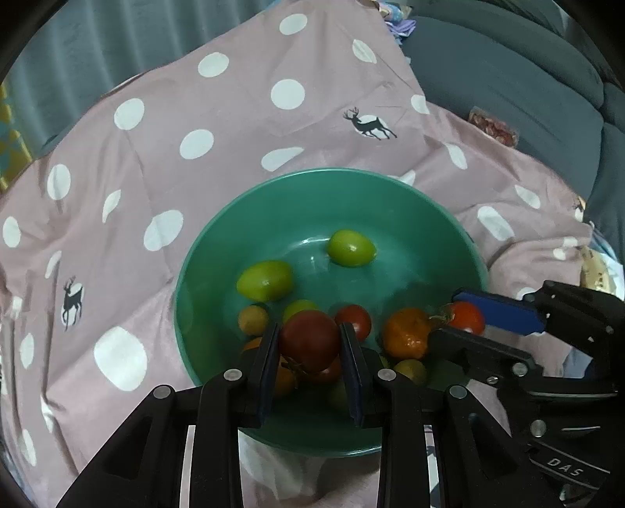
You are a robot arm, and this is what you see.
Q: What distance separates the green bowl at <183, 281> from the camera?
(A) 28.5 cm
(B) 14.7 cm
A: B
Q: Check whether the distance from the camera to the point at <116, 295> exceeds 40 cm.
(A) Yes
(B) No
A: B
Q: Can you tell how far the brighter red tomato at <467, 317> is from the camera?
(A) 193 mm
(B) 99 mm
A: B
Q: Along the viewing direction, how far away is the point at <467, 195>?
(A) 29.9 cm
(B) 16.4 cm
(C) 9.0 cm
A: A
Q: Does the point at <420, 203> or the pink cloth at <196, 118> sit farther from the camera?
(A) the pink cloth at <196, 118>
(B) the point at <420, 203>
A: A
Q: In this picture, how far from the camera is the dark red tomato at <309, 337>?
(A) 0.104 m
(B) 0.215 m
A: A
